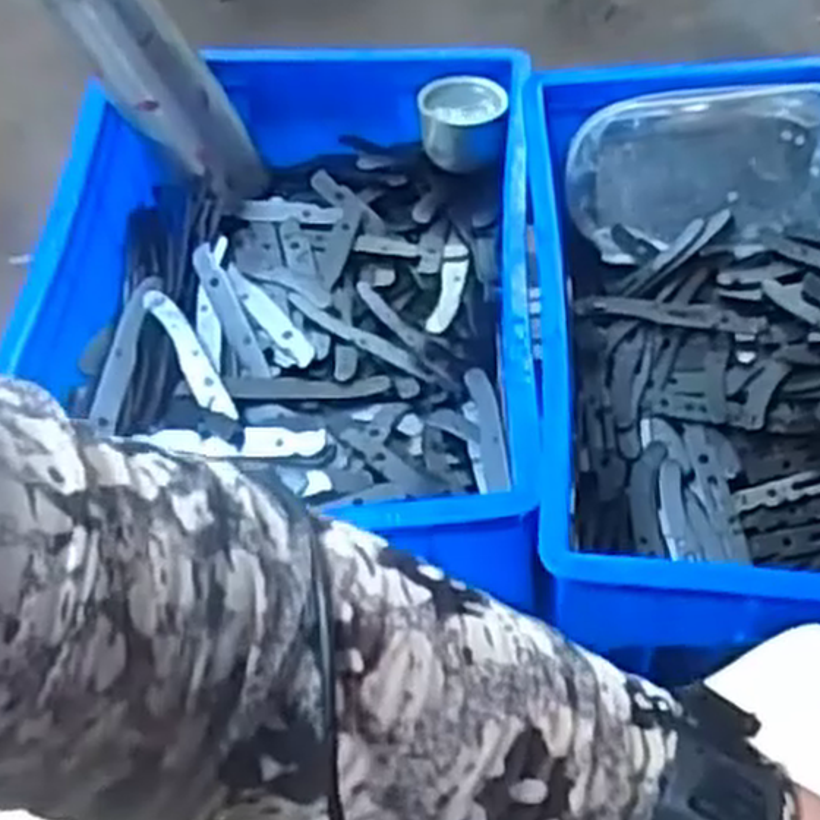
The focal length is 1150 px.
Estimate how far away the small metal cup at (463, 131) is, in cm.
83.3
